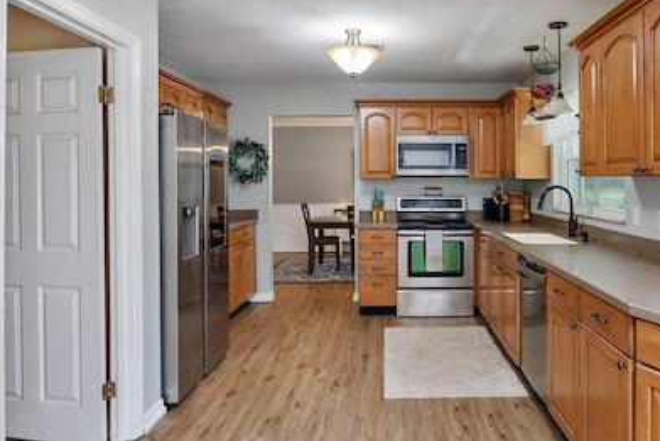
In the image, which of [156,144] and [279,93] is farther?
[279,93]

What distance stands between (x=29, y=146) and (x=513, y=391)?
120 inches

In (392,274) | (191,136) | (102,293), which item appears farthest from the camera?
(392,274)

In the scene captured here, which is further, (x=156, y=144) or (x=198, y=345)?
(x=198, y=345)

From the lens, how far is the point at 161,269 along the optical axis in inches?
119

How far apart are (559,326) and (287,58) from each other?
313 cm

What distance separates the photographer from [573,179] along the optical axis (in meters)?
3.77

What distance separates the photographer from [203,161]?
10.8 feet

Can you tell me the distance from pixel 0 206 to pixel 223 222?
1878 millimetres

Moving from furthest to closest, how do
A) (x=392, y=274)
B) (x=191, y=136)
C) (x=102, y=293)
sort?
(x=392, y=274), (x=191, y=136), (x=102, y=293)

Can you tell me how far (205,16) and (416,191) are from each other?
292cm

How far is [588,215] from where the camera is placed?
11.1 ft

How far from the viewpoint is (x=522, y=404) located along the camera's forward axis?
282 cm

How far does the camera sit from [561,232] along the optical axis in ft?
12.2

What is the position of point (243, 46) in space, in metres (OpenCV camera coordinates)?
(-0.67, -1.42, 3.88)

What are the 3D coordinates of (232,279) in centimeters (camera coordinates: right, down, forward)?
(-89, 54, 476)

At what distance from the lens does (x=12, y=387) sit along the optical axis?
2758 millimetres

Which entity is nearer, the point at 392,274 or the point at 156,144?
the point at 156,144

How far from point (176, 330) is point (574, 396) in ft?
7.29

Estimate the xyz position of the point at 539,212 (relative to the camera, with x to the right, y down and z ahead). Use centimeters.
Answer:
(209, -8, 447)

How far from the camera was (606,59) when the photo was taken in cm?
219

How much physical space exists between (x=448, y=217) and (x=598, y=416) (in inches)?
132

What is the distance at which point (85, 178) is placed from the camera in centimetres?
257
